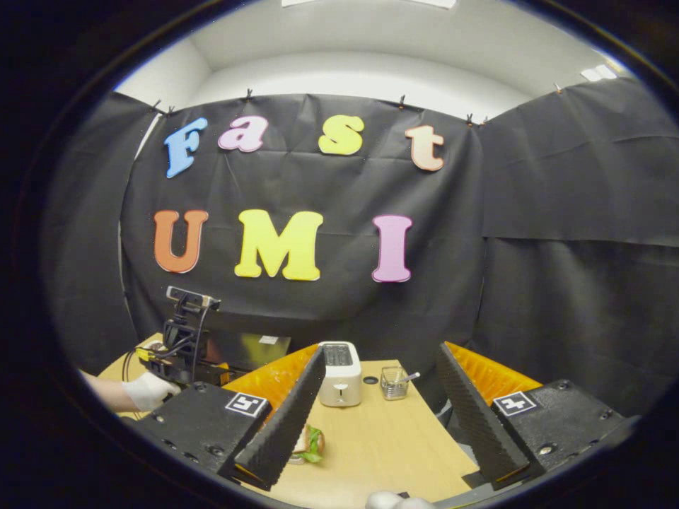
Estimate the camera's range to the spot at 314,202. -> Somewhere near 87.3 centimetres.
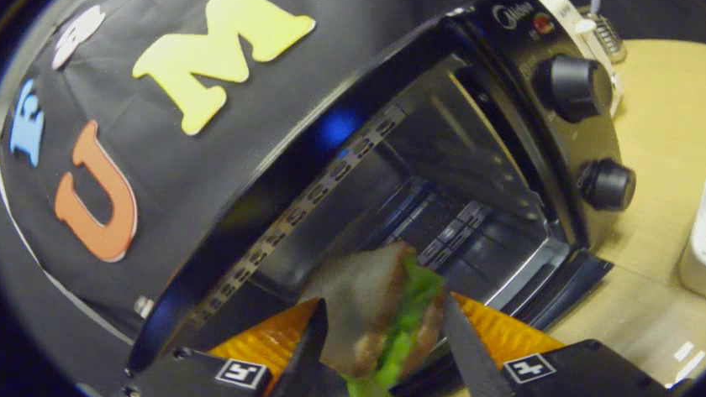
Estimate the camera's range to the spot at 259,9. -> Somewhere near 39.8 centimetres.
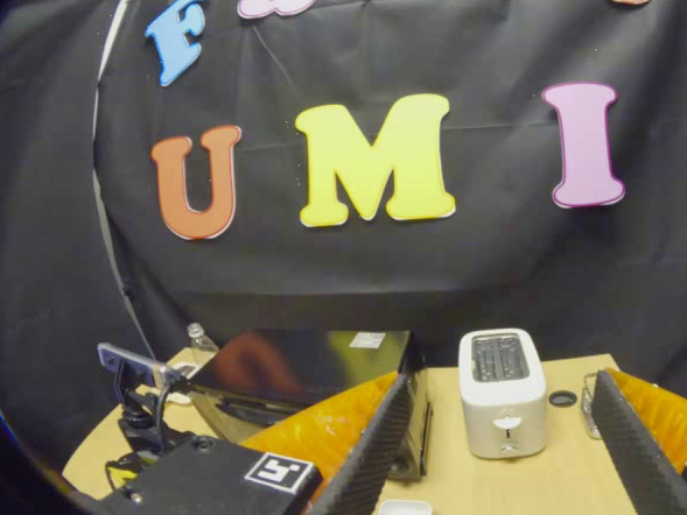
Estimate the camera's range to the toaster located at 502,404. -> Somewhere near 41.9 centimetres.
